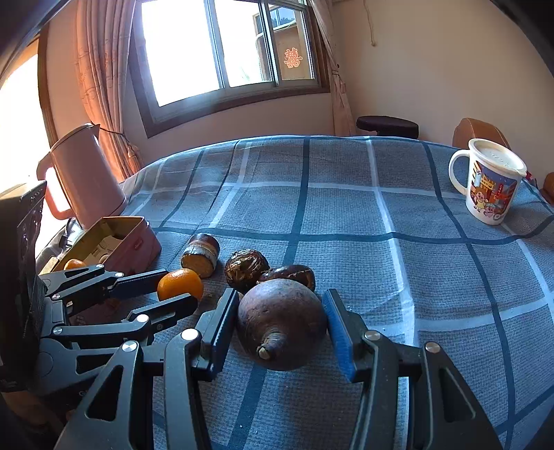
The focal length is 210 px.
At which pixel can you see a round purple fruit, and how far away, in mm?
(280,322), 89 mm

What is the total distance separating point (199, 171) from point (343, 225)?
275 mm

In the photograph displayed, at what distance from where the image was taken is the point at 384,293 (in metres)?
0.151

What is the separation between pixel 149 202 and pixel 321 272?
35.4 centimetres

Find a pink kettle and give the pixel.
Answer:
[87, 173]

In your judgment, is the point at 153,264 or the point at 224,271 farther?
the point at 153,264

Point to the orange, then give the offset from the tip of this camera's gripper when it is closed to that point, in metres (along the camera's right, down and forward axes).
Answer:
(180, 282), offset (-0.077, -0.002, 0.019)

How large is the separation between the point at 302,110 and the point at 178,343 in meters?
2.011

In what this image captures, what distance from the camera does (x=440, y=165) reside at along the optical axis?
0.250m

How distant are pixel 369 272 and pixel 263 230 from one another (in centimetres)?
12.6

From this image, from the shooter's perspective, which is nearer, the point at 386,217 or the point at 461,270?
the point at 461,270

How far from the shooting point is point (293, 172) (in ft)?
1.015

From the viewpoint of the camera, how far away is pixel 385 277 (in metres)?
0.163

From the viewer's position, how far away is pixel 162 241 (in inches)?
10.08

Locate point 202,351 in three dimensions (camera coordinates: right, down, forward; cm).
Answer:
(-2.9, 4.3, 6.9)

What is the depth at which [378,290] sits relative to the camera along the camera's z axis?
0.511ft

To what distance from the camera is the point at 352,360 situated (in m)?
0.065

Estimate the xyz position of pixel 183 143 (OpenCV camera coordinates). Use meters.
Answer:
(-0.564, -0.559, 1.067)

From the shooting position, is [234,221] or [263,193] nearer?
[234,221]

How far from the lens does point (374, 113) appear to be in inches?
73.60
